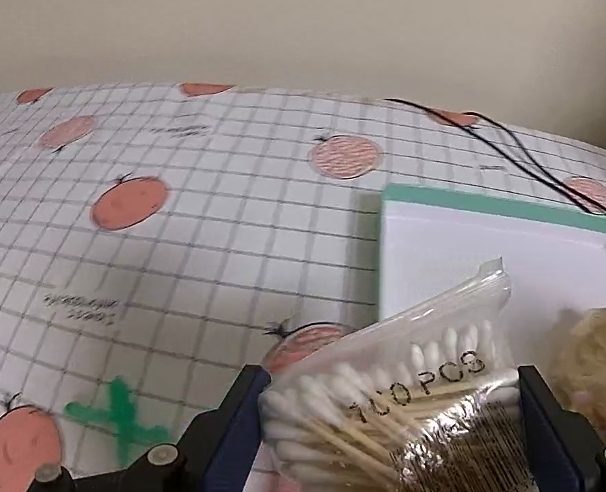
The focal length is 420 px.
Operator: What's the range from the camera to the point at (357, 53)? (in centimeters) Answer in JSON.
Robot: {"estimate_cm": 46.0}
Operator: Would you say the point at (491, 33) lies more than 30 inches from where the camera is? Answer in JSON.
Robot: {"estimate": false}
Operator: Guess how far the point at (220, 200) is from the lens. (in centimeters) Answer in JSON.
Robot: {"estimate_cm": 33.7}
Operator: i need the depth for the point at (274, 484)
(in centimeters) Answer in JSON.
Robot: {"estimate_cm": 19.1}
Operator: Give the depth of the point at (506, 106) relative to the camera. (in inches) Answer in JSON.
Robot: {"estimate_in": 18.2}
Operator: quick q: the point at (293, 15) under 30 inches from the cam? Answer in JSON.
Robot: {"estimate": true}
